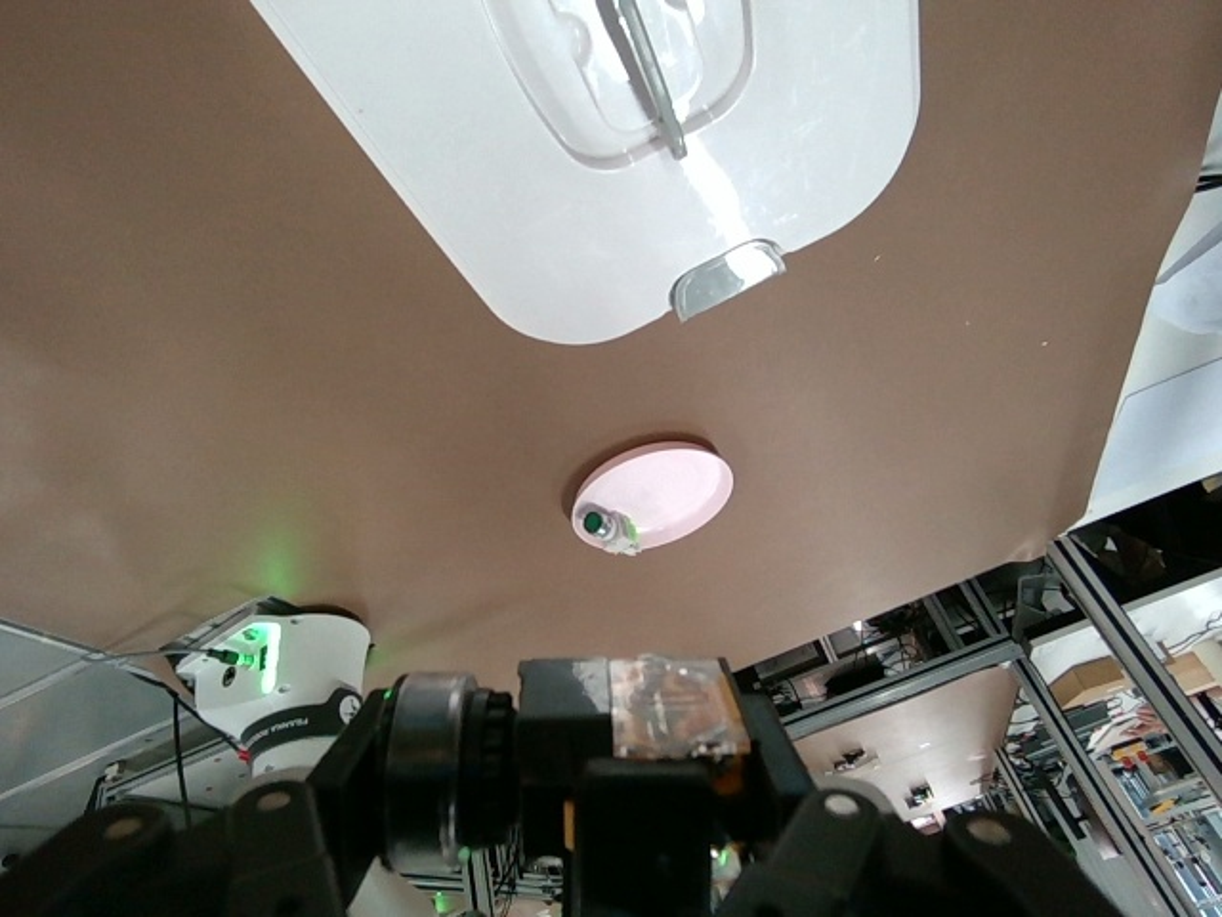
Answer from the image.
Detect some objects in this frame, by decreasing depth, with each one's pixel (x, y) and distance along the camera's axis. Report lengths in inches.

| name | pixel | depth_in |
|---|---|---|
| small clear bottle | [613, 532] | 32.9 |
| pink plate | [669, 490] | 32.3 |
| white plastic bin lid | [573, 161] | 13.1 |

